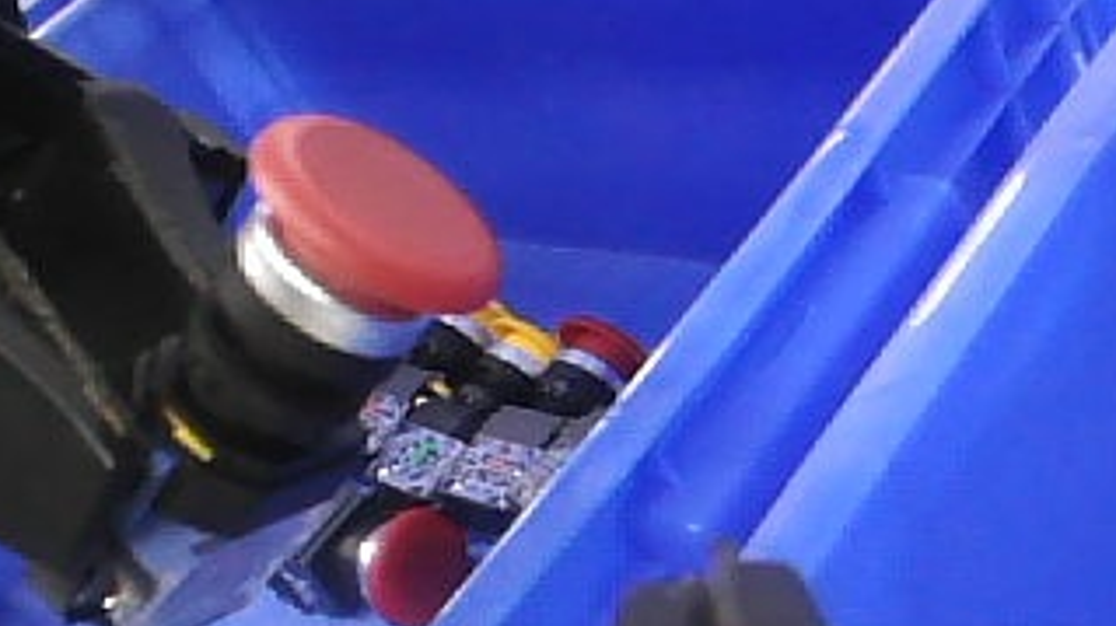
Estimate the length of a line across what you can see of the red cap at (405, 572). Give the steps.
True size: about 3.5 cm
Opposite edges: (375, 610), (447, 520)
Size in the image = sqrt((447 - 375)^2 + (610 - 520)^2) = 115 px
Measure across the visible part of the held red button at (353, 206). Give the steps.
True size: about 3.6 cm
Opposite edges: (267, 130), (472, 310)
Size in the image = sqrt((472 - 267)^2 + (310 - 130)^2) = 273 px
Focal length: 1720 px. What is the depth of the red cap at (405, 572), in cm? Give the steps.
Depth = focal length * true size / size in the image = 1720 * 3.5 / 115 = 52.3 cm
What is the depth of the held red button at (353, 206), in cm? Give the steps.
Depth = focal length * true size / size in the image = 1720 * 3.6 / 273 = 22.7 cm
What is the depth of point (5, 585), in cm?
66.3
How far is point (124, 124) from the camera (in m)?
0.28
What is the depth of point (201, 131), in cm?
33.7
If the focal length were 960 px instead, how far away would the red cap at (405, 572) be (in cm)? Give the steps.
Depth = focal length * true size / size in the image = 960 * 3.5 / 115 = 29.2 cm
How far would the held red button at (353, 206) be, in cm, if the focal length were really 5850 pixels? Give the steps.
Depth = focal length * true size / size in the image = 5850 * 3.6 / 273 = 77.1 cm
